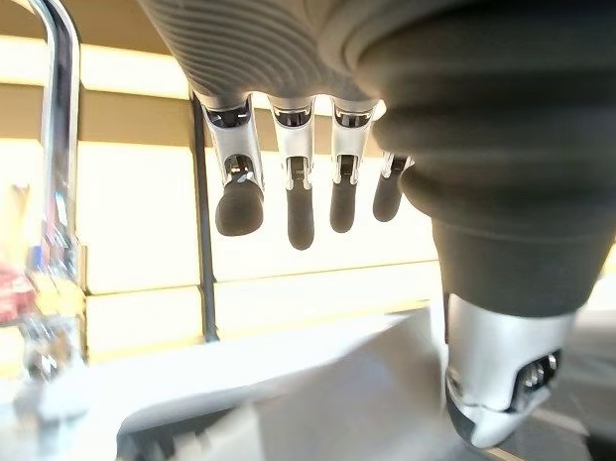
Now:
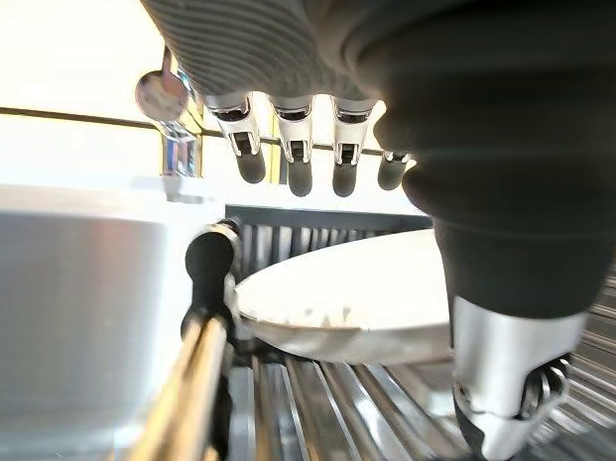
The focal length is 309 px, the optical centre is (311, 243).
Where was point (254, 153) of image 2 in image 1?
moved
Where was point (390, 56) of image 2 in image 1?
on the gripper
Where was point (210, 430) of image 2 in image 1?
moved
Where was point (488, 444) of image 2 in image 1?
on the gripper
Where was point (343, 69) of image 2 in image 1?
on the gripper
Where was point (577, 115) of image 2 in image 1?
on the gripper
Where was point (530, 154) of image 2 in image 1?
on the gripper
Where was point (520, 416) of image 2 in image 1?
on the gripper
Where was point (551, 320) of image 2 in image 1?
on the gripper
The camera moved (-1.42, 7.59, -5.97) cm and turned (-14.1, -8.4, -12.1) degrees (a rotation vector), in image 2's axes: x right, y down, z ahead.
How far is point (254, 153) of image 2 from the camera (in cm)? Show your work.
Same point in image 1: it moved, so can't triangulate
Depth ~ 15.5 cm
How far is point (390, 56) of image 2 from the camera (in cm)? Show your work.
Same point in image 1: it moves with the camera, so can't triangulate
Depth ~ 5.2 cm
